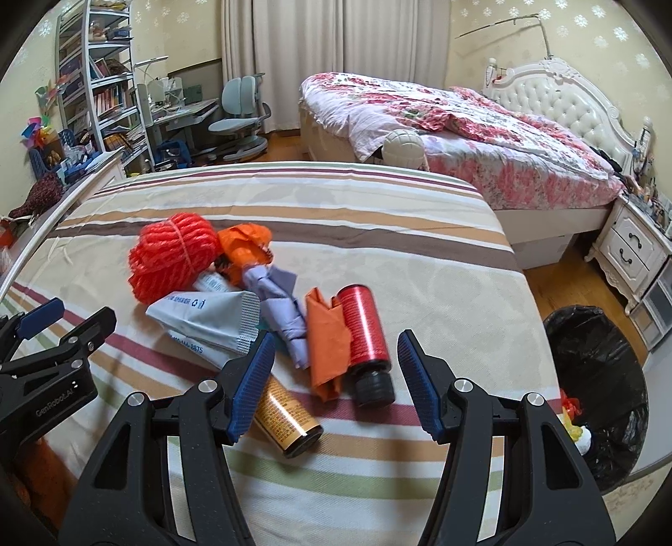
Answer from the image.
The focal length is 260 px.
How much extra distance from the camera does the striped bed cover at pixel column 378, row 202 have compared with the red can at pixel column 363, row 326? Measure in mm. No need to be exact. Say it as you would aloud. one hundred thirty-three millimetres
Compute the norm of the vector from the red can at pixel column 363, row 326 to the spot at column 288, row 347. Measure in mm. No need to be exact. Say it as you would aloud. forty-two millimetres
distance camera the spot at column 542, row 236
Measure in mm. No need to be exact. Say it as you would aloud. eight hundred seventy millimetres
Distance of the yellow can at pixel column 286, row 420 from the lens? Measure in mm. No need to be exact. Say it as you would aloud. ninety-six millimetres
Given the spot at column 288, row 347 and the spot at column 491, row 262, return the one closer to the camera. the spot at column 288, row 347
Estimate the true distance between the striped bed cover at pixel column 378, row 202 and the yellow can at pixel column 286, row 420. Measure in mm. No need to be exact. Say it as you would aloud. two hundred thirty-one millimetres
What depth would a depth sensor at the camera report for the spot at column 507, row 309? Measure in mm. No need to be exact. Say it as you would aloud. one hundred sixty-eight millimetres
